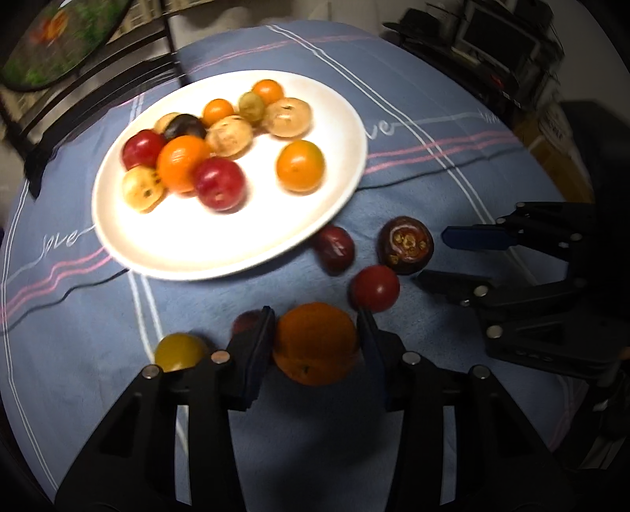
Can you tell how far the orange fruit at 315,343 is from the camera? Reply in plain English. The camera is separated from the orange fruit at 315,343 by 10.1 centimetres.
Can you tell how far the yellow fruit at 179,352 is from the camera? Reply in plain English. From where the picture was taken, the yellow fruit at 179,352 is about 11.0 centimetres away.
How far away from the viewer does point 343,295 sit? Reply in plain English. The z-distance from the camera to point 343,295 is 15.9 centimetres.
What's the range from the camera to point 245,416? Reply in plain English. From where the picture was taken, point 245,416 is about 12.0 centimetres away.
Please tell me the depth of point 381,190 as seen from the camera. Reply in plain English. The depth of point 381,190 is 19.4 centimetres.
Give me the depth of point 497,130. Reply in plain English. The camera sees point 497,130 at a depth of 25.5 centimetres.
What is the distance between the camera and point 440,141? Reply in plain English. The estimated depth of point 440,141 from the camera is 22.4 centimetres.
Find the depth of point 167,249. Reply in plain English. The range from the camera to point 167,249 is 15.5 centimetres.
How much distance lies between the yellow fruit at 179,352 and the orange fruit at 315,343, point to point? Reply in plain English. Straight-line distance, the yellow fruit at 179,352 to the orange fruit at 315,343: 7.7 centimetres.
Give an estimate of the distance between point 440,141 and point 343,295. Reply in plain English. distance from point 440,141 to point 343,295 is roughly 20.4 centimetres
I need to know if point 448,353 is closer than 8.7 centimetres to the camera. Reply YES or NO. NO.
